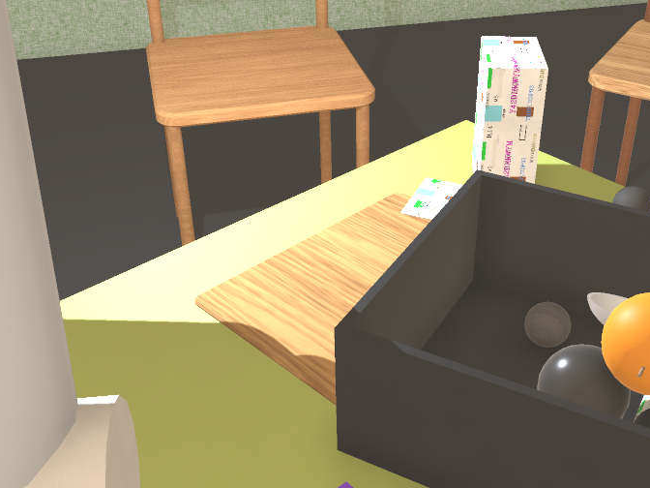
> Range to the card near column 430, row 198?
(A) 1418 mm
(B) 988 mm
(B)
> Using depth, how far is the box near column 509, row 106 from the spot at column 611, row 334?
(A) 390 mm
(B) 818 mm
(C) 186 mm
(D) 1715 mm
(A)
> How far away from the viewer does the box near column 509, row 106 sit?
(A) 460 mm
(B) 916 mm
(B)
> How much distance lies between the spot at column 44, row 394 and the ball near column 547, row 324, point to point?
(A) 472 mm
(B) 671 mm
(A)
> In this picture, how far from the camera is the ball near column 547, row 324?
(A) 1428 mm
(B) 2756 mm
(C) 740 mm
(C)
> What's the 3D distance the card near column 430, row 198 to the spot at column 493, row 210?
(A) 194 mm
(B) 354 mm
(A)
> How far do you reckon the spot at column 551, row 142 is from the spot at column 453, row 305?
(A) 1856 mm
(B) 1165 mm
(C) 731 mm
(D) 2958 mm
(A)
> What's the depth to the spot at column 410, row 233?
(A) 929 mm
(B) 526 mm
(A)
